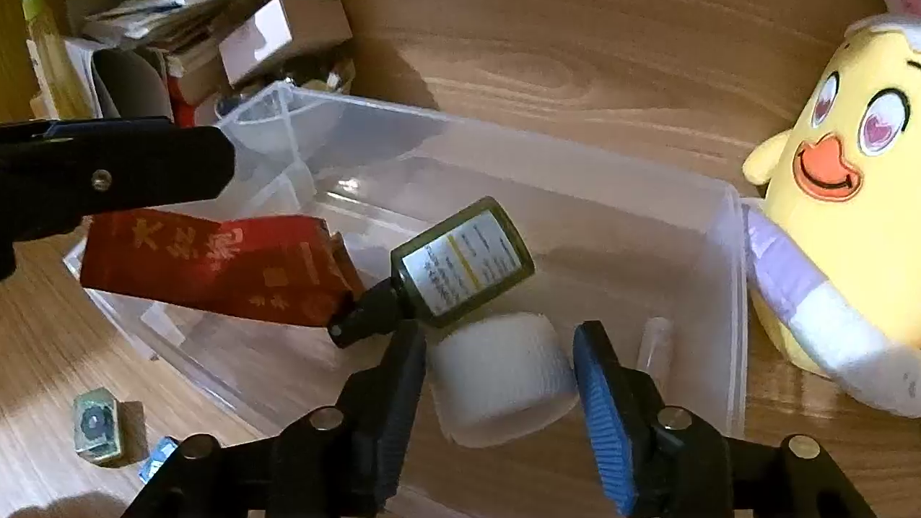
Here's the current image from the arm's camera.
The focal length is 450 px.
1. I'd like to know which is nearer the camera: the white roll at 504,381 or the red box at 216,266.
That would be the white roll.
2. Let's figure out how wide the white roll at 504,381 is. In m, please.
Best guess: 0.037 metres.
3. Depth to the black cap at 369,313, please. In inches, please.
Approximately 7.4 inches.
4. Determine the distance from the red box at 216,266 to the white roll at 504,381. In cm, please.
I get 13.8 centimetres.
